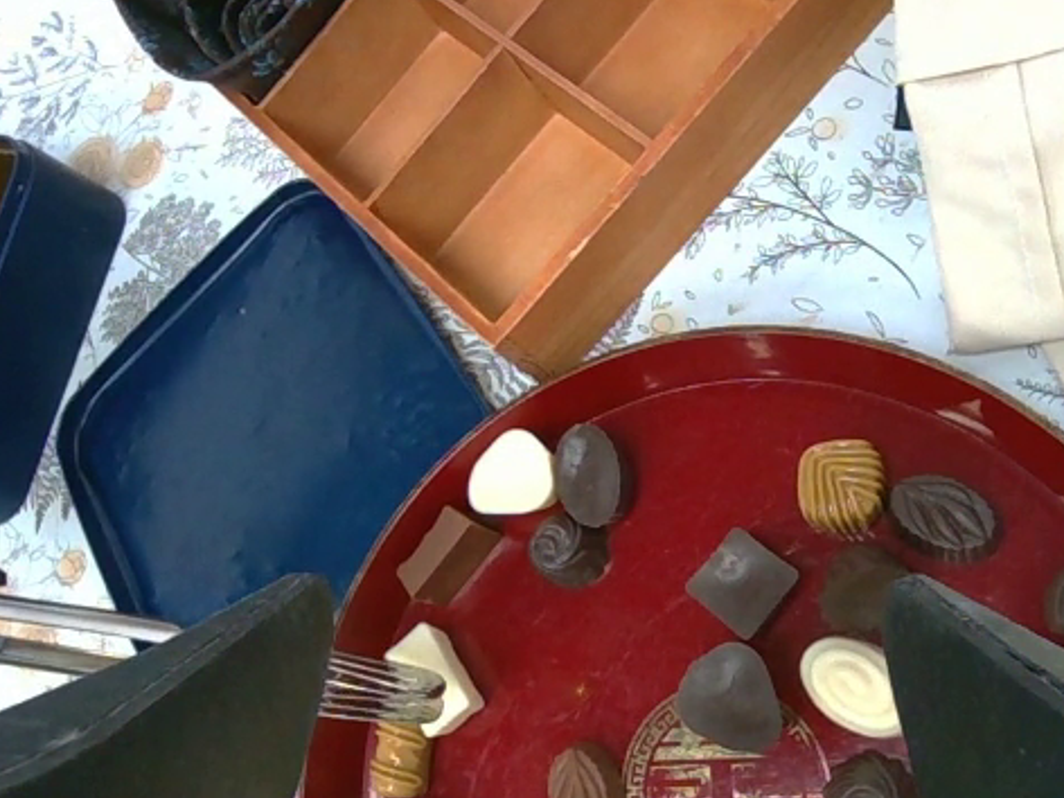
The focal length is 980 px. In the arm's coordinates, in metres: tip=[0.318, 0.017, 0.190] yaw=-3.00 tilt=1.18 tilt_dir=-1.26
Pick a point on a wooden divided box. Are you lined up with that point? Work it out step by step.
Wooden divided box: at (557, 73)
Where the gripper would land if it went straight down: (817, 676)
Offset right in the picture ~ -0.074 m
Offset up in the picture ~ 0.216 m
Picture right, in the arm's axes = (cos(yaw), sin(yaw)) = (cos(-3.00), sin(-3.00)) = (-0.990, -0.141)
Picture up, in the arm's axes = (-sin(yaw), cos(yaw)) = (0.141, -0.990)
Move = offset right * picture right + offset up * picture up = -0.074 * (-0.990, -0.141) + 0.216 * (0.141, -0.990) = (0.104, -0.203) m
Goal = tip + move = (0.318, 0.017) + (0.104, -0.203) = (0.422, -0.186) m
Distance to move = sqrt(0.104**2 + (-0.203)**2) = 0.228 m
Lined up (within 0.02 m)? 0.228 >= 0.02, so no
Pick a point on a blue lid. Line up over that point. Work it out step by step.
Blue lid: at (260, 427)
Where the gripper would land if it went straight down: (817, 676)
Offset right in the picture ~ -0.241 m
Offset up in the picture ~ 0.117 m
Picture right, in the arm's axes = (cos(yaw), sin(yaw)) = (cos(-3.00), sin(-3.00)) = (-0.990, -0.141)
Picture up, in the arm's axes = (-sin(yaw), cos(yaw)) = (0.141, -0.990)
Move = offset right * picture right + offset up * picture up = -0.241 * (-0.990, -0.141) + 0.117 * (0.141, -0.990) = (0.255, -0.082) m
Goal = tip + move = (0.318, 0.017) + (0.255, -0.082) = (0.573, -0.065) m
Distance to move = sqrt(0.255**2 + (-0.082)**2) = 0.268 m
Lined up already (within 0.02 m)? 0.268 >= 0.02, so no
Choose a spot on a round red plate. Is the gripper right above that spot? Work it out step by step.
Round red plate: at (711, 400)
Where the gripper would land if it went straight down: (817, 676)
Offset right in the picture ~ -0.034 m
Offset up in the picture ~ 0.098 m
Picture right, in the arm's axes = (cos(yaw), sin(yaw)) = (cos(-3.00), sin(-3.00)) = (-0.990, -0.141)
Picture up, in the arm's axes = (-sin(yaw), cos(yaw)) = (0.141, -0.990)
Move = offset right * picture right + offset up * picture up = -0.034 * (-0.990, -0.141) + 0.098 * (0.141, -0.990) = (0.047, -0.092) m
Goal = tip + move = (0.318, 0.017) + (0.047, -0.092) = (0.365, -0.075) m
Distance to move = sqrt(0.047**2 + (-0.092)**2) = 0.103 m
Lined up (within 0.02 m)? 0.103 >= 0.02, so no
